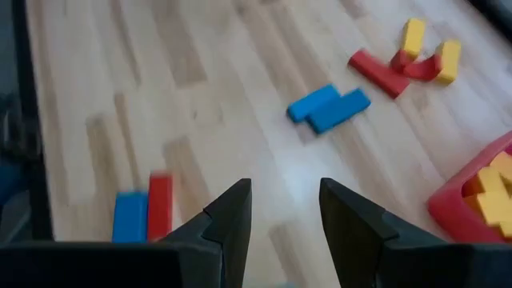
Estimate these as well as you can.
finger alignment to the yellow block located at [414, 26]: 23.9cm right / 8.8cm up
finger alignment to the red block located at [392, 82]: 18.0cm right / 0.8cm up
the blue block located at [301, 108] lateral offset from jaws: 4.4cm right
